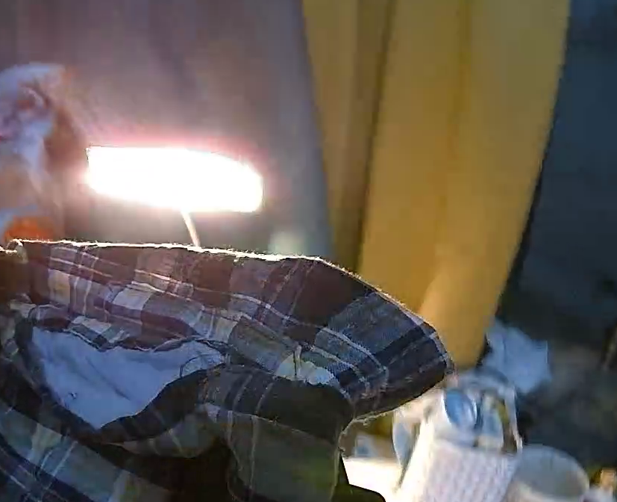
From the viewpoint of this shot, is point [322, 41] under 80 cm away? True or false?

true

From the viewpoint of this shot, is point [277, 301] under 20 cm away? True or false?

true

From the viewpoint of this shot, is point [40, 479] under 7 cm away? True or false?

false

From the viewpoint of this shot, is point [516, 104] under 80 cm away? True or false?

true

